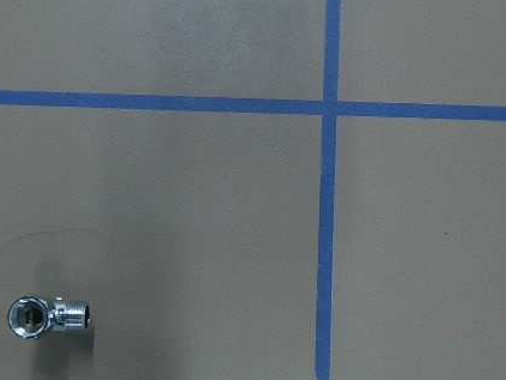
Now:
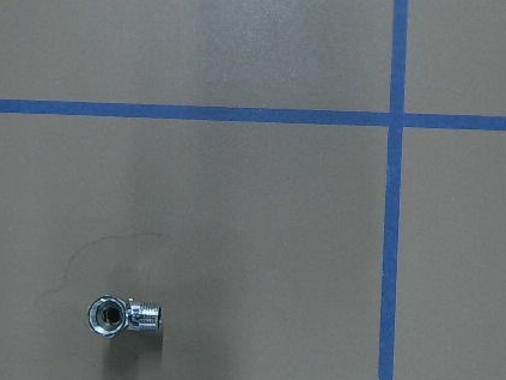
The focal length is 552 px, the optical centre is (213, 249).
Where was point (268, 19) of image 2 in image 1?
[198, 3]
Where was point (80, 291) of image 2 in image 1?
[6, 291]
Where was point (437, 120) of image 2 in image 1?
[371, 108]
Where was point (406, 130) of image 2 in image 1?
[340, 118]
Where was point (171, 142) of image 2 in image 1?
[99, 132]
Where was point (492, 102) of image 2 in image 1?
[426, 89]
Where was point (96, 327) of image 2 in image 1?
[17, 329]
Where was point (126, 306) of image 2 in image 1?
[48, 306]
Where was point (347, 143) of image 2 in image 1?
[281, 132]
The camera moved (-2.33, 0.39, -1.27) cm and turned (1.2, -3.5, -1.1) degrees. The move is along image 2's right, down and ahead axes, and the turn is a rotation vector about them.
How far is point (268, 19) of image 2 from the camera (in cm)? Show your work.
Match in image 1: (198, 3)
Lens distortion: small
Without the rotation = (198, 3) rotated by (-1.2, 3.5, 1.1) degrees = (236, 17)
Shift in x = 236 - 268 = -32 px
Pixels from centre = 236 - 213 = 23 px
Depth = (focal length × move right - pixels from centre × move ahead) / shift = (552 × (-2.33) - 23 × (-1.27)) / (-32) = (-1286.16 - (-29.21)) / (-32) = -1256.95 / (-32) = 39.3 cm
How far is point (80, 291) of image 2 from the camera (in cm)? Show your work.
Match in image 1: (6, 291)
Lens distortion: small
Without the rotation = (6, 291) rotated by (-1.2, 3.5, 1.1) degrees = (42, 298)
Shift in x = 42 - 80 = -38 px
Pixels from centre = 42 - 213 = -171 px
Depth = (focal length × move right - pixels from centre × move ahead) / shift = (552 × (-2.33) - (-171) × (-1.27)) / (-38) = (-1286.16 - 217.17) / (-38) = -1503.33 / (-38) = 39.6 cm
